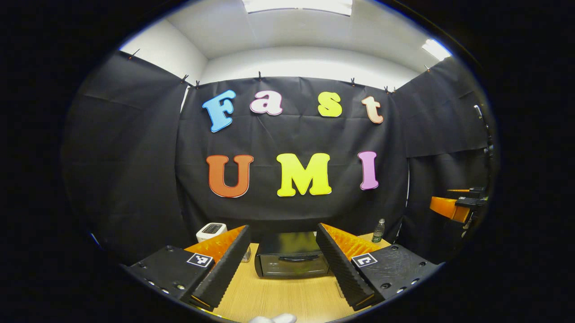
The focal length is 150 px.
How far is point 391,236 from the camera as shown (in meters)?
0.700

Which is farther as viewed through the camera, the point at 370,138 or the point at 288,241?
the point at 370,138

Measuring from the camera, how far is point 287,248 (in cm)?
42.0

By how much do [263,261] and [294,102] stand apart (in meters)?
0.968

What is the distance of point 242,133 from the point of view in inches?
31.88

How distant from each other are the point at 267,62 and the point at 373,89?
945 mm

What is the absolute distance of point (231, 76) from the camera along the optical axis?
2.895 feet

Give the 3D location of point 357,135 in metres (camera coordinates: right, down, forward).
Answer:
(0.475, -0.222, 0.844)

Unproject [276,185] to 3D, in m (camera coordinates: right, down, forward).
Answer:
(-0.050, 0.128, 0.786)

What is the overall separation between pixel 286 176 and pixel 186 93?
104.4cm

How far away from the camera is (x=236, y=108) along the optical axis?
32.30 inches

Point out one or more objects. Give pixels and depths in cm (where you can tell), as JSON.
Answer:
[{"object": "black electric oven", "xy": [292, 260], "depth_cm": 35.1}, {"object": "wooden table", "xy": [278, 298]}, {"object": "white toaster", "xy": [211, 232], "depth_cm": 53.9}, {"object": "small bottle", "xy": [378, 230], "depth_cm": 50.8}]

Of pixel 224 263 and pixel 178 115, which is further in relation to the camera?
pixel 178 115

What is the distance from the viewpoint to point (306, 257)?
36.1cm

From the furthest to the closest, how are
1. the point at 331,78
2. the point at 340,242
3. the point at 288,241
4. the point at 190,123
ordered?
1. the point at 331,78
2. the point at 190,123
3. the point at 288,241
4. the point at 340,242

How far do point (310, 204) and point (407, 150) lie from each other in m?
0.811

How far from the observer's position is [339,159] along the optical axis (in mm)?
833

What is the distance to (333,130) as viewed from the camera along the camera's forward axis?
85.1 cm
